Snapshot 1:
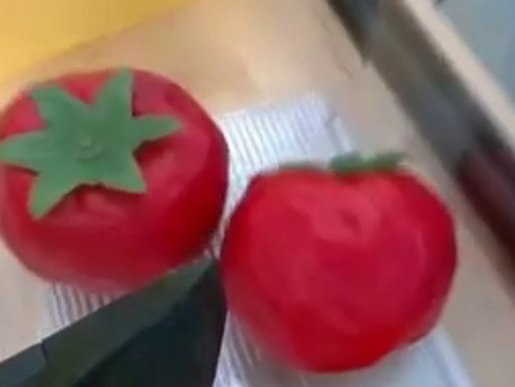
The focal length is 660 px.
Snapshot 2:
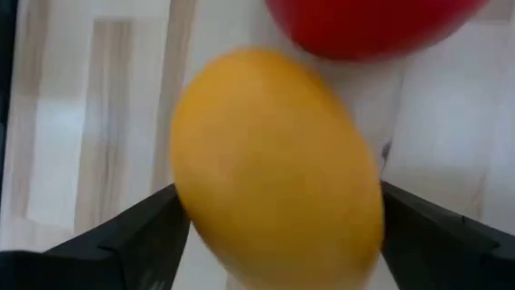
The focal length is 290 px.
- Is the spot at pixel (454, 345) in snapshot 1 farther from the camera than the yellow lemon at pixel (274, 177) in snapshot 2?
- Yep.
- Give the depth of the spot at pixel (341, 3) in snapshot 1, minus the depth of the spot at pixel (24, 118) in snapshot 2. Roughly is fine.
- 14 cm.
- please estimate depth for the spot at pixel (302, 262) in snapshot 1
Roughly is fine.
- ~17 cm.
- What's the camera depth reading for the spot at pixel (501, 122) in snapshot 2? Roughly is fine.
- ~10 cm.
